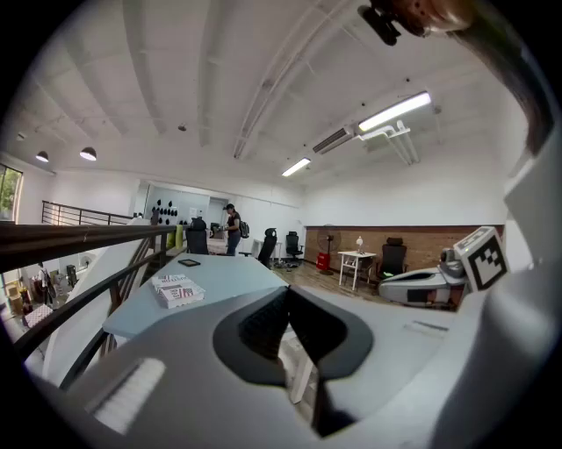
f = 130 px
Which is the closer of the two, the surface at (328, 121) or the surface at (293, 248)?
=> The surface at (328, 121).
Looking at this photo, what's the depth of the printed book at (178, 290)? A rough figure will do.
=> 0.4 m.
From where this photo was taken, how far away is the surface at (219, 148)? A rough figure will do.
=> 3.7 m.
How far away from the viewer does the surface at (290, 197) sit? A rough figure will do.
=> 5.0 m.
